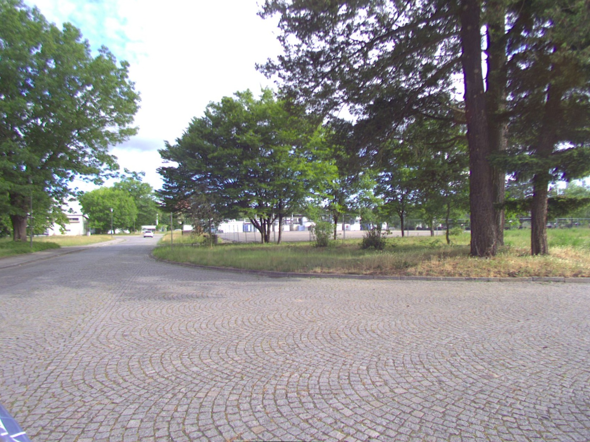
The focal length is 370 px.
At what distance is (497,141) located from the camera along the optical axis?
50.7 ft

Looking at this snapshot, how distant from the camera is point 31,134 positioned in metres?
26.0

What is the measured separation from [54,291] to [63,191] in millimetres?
25754

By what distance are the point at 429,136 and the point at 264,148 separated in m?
14.0

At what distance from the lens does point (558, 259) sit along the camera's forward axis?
12894mm

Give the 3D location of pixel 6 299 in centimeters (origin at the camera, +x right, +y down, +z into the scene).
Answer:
(-663, 175, 819)

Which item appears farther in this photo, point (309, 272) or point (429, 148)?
point (429, 148)

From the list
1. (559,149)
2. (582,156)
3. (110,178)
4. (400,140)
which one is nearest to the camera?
(582,156)

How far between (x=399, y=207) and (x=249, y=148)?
1454cm

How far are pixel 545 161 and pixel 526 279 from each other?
11.8 ft

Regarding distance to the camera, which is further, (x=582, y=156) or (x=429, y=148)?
(x=429, y=148)

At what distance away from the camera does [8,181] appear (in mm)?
23216

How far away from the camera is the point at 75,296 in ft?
28.7

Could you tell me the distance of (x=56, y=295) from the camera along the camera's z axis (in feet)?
28.9

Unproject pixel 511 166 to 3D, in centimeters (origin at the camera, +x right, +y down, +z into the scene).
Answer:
(668, -163, 1165)

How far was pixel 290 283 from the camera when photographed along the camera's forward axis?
11.0 meters

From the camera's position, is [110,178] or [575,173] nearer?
[575,173]

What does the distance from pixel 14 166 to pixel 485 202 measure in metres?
25.1

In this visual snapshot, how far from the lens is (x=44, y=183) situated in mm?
27936

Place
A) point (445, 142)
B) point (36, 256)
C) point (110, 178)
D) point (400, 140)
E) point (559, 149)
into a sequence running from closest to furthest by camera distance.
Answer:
point (559, 149) → point (400, 140) → point (445, 142) → point (36, 256) → point (110, 178)

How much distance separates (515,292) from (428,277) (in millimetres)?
2662

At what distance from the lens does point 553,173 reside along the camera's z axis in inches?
514

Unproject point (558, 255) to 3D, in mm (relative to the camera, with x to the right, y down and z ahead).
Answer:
(9150, 1157, 13226)
